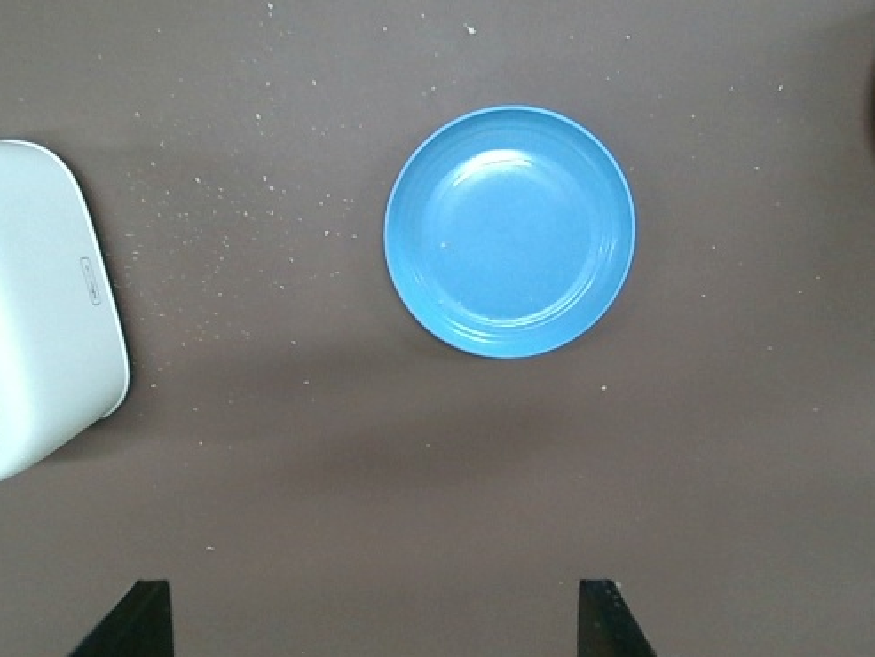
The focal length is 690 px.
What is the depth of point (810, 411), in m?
0.602
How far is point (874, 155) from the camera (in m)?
0.556
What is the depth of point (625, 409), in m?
0.599
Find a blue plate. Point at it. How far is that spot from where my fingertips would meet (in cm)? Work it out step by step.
Where the fingertips would meet: pixel (378, 594), depth: about 16.4 cm
Blue plate: pixel (512, 215), depth: about 55.2 cm
Forward = object depth - fingertip depth = 55.2 - 16.4 = 38.8 cm
Right of the fingertips: about 8.3 cm
Down from the fingertips: about -15.7 cm
Distance = sqrt(forward^2 + right^2 + down^2) = sqrt(38.8^2 + 8.3^2 + (-15.7)^2) = 42.7 cm
